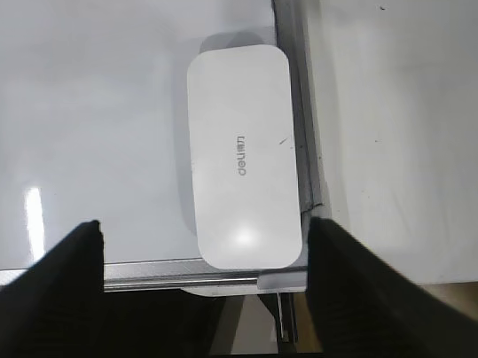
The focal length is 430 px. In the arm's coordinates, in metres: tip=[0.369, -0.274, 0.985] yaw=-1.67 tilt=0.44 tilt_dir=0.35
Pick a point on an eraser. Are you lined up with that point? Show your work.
Eraser: at (240, 169)
Where the gripper would land: (244, 191)
Error right in the picture ≈ -0.003 m
Error up in the picture ≈ 0.014 m
Picture right, in the arm's axes = (cos(yaw), sin(yaw)) = (cos(-1.67), sin(-1.67)) = (-0.099, -0.995)
Picture up, in the arm's axes = (-sin(yaw), cos(yaw)) = (0.995, -0.099)
Move = error right · picture right + error up · picture up = -0.003 · (-0.099, -0.995) + 0.014 · (0.995, -0.099) = (0.014, 0.002) m
Goal = tip + move = (0.369, -0.274) + (0.014, 0.002) = (0.383, -0.272) m
Distance to move = √(0.014² + 0.002²) = 0.014 m
Lined up (within 0.02 m)? 0.014 < 0.02, so yes
